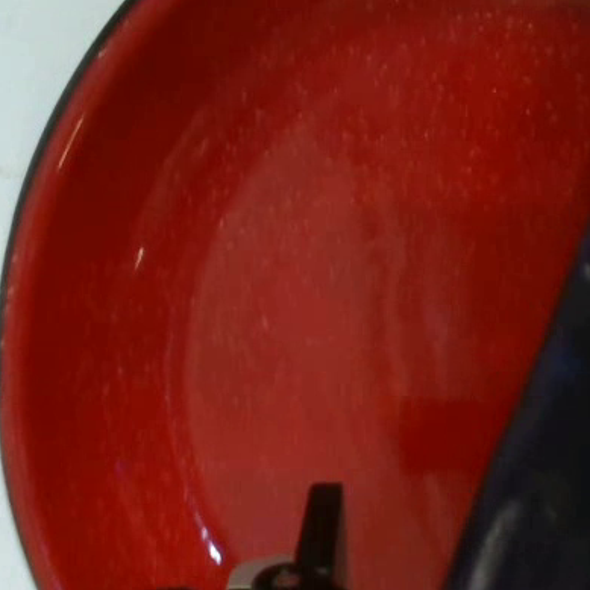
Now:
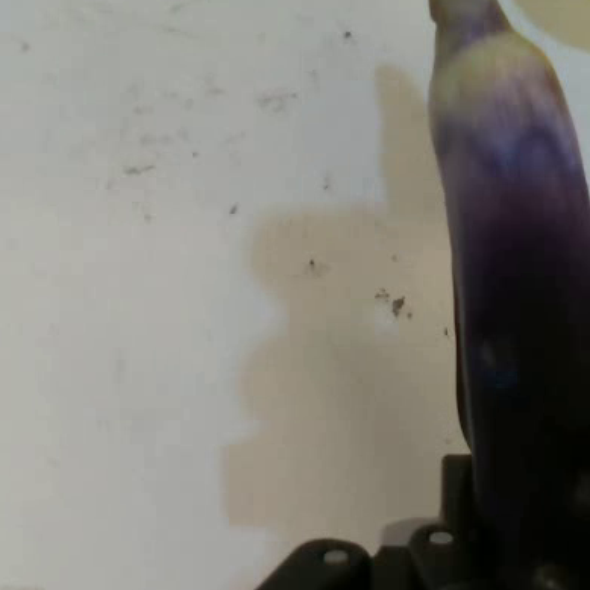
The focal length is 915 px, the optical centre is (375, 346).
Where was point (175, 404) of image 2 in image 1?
out of view
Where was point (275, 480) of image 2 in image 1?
out of view
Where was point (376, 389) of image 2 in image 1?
out of view
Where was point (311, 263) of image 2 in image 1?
out of view
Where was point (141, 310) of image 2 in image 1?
out of view
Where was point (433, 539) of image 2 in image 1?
on the gripper
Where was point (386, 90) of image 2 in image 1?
out of view
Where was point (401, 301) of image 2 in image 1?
out of view
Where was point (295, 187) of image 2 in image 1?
out of view
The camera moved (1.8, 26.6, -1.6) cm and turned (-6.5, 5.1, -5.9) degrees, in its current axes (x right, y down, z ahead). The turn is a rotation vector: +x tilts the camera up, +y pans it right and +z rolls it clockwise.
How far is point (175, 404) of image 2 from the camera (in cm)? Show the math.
Match in image 1: out of view, so can't triangulate
Depth by eye ~ 32.0 cm
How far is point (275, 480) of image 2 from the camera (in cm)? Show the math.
Match in image 1: out of view, so can't triangulate
Depth by eye ~ 31.9 cm
